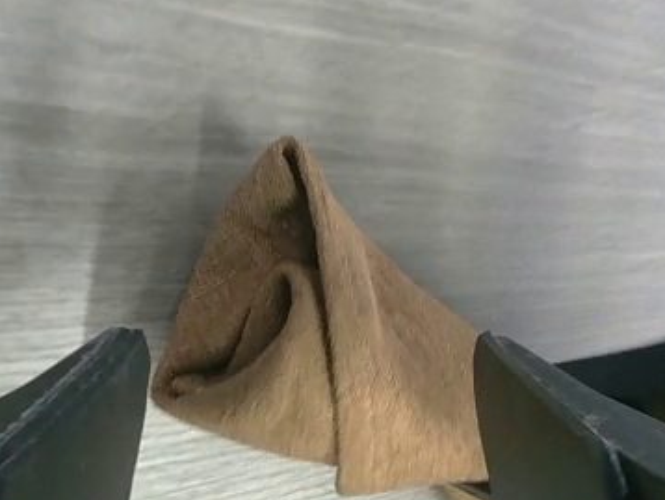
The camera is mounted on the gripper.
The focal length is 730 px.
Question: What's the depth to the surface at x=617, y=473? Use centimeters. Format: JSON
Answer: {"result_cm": 8.0}

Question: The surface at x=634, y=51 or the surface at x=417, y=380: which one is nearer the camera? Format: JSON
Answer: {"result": "surface at x=417, y=380"}

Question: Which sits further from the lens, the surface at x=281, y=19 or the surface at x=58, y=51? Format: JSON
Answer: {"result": "surface at x=281, y=19"}

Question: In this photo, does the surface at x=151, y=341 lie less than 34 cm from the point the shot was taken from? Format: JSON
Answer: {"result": true}

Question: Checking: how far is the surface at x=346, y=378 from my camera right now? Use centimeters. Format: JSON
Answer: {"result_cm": 17.3}

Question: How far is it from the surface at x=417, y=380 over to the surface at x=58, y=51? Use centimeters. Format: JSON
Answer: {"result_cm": 11.6}

